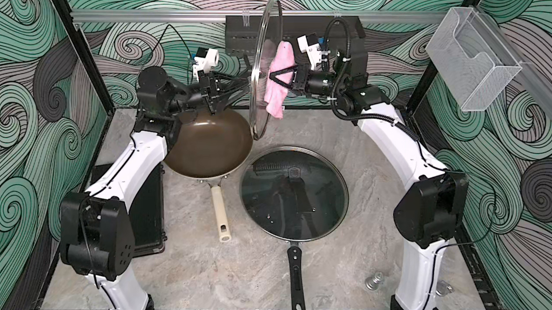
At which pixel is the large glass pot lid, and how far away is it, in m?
(288, 192), 0.883 m
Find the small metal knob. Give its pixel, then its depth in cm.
(372, 283), 80.7 cm
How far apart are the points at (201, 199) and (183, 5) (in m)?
0.595
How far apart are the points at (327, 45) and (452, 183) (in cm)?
39.8
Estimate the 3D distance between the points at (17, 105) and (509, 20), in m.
1.267
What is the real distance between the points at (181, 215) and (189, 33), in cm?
58.5
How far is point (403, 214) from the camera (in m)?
0.554
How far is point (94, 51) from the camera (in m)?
1.081
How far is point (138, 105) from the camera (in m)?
1.272
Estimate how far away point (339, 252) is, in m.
0.877
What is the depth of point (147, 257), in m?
0.863
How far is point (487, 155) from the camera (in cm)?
89.7
